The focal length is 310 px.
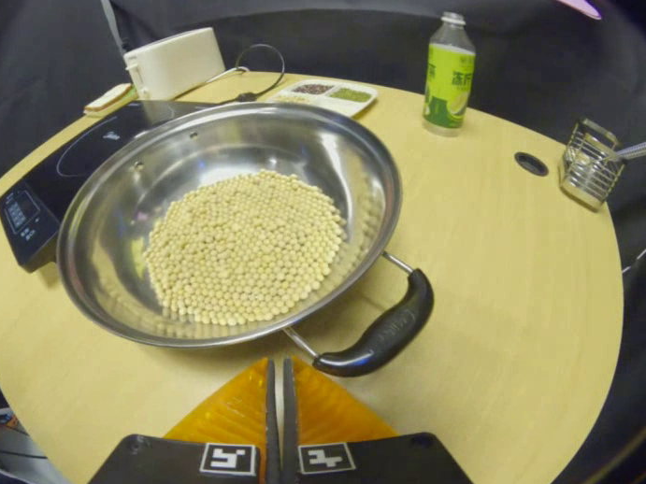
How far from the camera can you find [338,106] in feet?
1.396

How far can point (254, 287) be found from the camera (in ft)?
0.728

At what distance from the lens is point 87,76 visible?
57.8 centimetres

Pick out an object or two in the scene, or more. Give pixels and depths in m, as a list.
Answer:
- pot (231, 220): 0.260 m
- table (515, 295): 0.224 m
- induction cooktop (48, 188): 0.261 m

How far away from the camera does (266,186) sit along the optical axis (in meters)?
0.285

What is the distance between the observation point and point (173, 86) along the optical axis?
1.635ft

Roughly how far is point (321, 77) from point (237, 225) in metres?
0.527

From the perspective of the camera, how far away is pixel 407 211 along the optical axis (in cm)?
29.3

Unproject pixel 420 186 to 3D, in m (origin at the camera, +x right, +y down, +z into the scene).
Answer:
(0.111, -0.070, 0.318)

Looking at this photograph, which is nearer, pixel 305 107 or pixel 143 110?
pixel 305 107

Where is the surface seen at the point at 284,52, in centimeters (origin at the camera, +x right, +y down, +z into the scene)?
(-7.3, -54.2, 60.9)

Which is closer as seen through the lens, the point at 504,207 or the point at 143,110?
the point at 504,207

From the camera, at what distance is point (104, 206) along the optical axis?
0.221 m

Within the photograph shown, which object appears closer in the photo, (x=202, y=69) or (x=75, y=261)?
(x=75, y=261)

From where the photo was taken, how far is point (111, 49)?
0.534m

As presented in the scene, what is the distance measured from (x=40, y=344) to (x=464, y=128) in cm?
64.9

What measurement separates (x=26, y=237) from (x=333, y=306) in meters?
0.334

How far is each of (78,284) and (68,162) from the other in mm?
285
